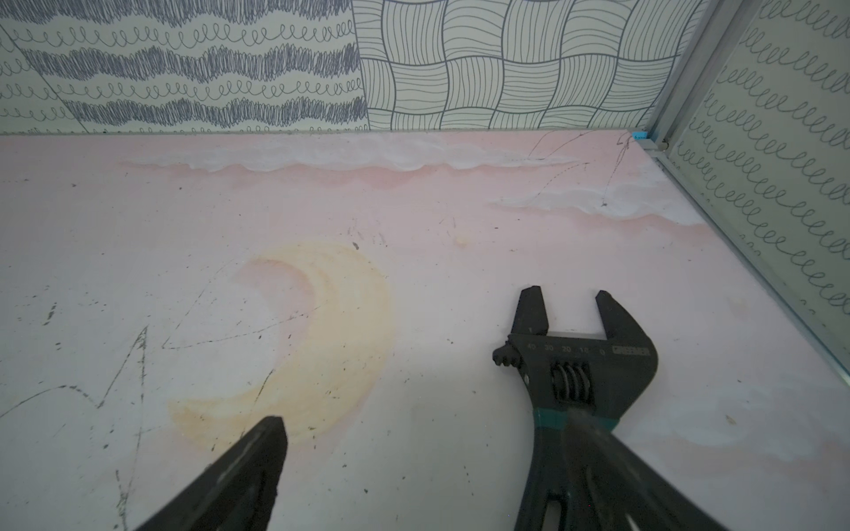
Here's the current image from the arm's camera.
### I need to center on the black adjustable wrench at pixel (580, 353). Shift left or right?
right

### Would a 5 in advance of the TCP along its approach vector fall short of the black adjustable wrench at pixel (580, 353)? Return a boolean.
False

